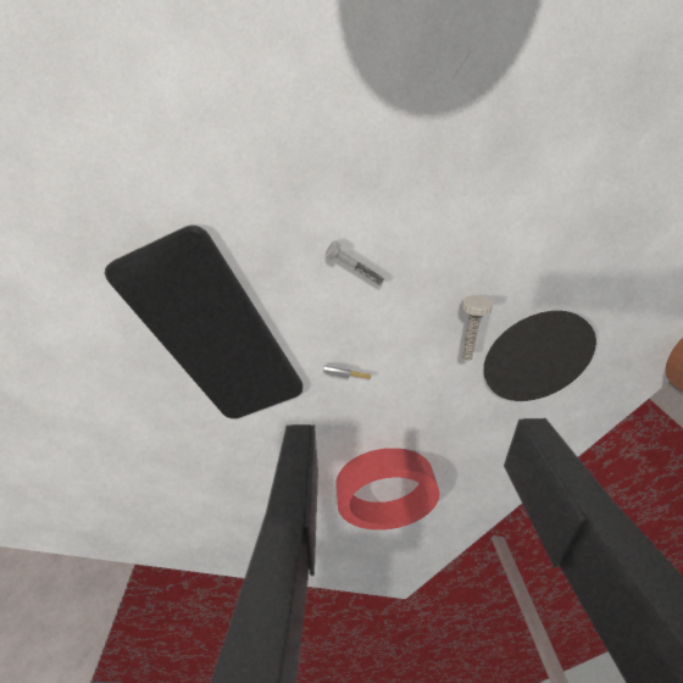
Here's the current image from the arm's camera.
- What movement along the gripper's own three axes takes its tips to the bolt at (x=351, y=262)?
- Left 1.4 centimetres; up 1.6 centimetres; forward 13.5 centimetres.
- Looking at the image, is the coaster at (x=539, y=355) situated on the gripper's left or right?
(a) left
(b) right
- b
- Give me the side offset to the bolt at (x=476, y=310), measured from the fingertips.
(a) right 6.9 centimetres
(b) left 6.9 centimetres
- a
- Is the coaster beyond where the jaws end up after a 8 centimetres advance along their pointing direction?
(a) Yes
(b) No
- a
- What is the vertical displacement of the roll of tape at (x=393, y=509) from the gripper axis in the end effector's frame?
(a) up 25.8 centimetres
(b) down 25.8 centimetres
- b
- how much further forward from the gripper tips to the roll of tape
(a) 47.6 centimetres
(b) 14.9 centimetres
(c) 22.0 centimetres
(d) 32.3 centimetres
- b
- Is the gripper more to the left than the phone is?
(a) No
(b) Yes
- a
